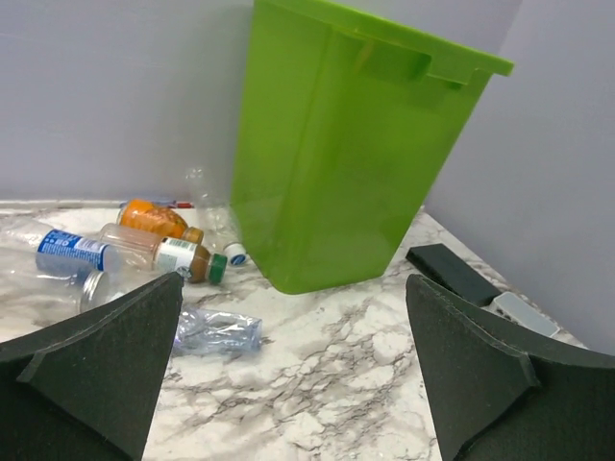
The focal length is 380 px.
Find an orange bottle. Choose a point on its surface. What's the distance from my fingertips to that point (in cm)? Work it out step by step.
Where the fingertips would meet: at (293, 283), depth: about 14.9 cm
Orange bottle: at (139, 213), depth: about 53.9 cm
Ahead = object depth - fingertip depth = 53.9 - 14.9 = 39.0 cm
Right of the fingertips: about -23.9 cm
Down from the fingertips: about -5.0 cm
Distance = sqrt(ahead^2 + right^2 + down^2) = sqrt(39.0^2 + (-23.9)^2 + (-5.0)^2) = 46.0 cm
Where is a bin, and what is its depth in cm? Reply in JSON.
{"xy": [359, 101], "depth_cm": 40.9}
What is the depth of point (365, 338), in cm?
53.4
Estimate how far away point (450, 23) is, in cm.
74.5
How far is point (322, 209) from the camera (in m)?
0.488
